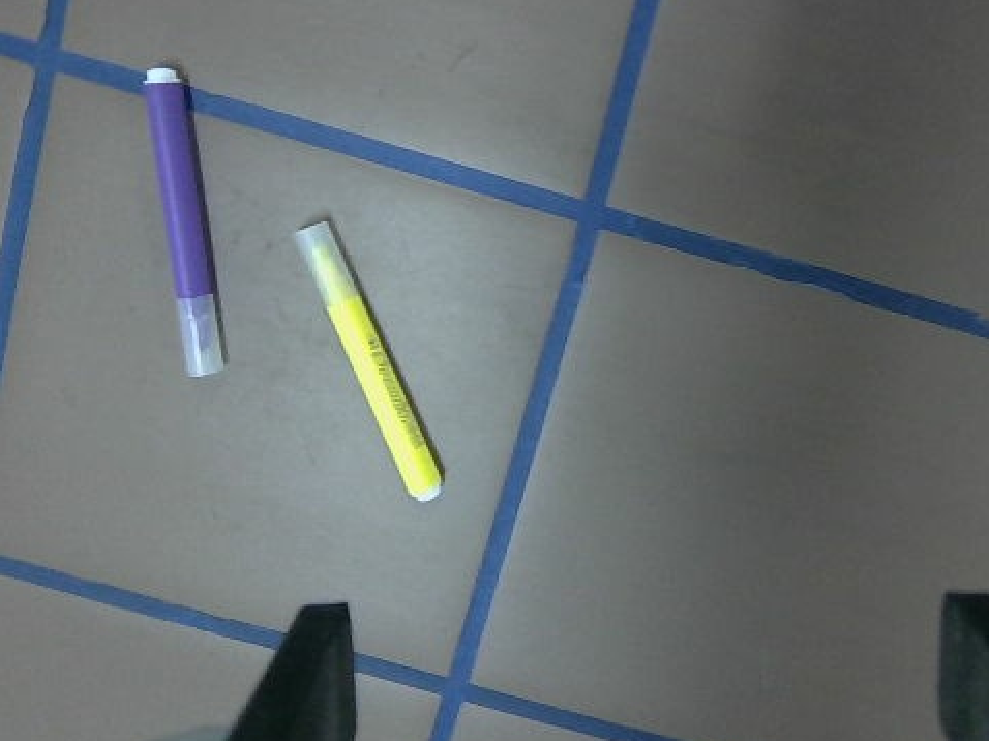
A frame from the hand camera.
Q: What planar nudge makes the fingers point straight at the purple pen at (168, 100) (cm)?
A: 18.1cm to the left; 10.2cm up
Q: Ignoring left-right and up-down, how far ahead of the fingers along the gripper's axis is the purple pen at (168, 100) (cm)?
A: 25.5cm
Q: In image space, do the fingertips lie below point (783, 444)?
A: yes
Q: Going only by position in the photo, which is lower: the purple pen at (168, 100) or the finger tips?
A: the finger tips
